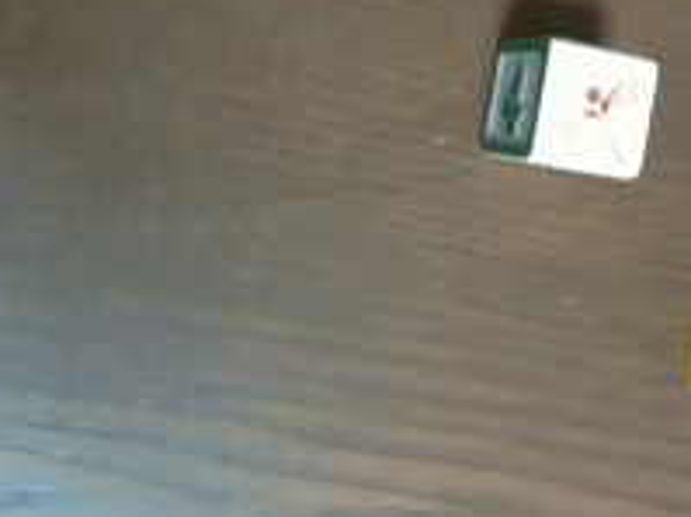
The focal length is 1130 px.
What is the direct line distance between the surface at 508,272 and the surface at 53,119 in millimetres? Leave out the unit. -> 124
how far is it the surface at 404,341 to the surface at 362,137
(in millimetres) Leave out the unit. -> 55
When you look at this picture and think about how far things are from the camera, which would you say is nearer, the surface at 102,116 or the surface at 508,272? -> surface at 102,116
How far away from the viewer does the surface at 53,119 sit in millimetres? Leave out the unit. -> 259
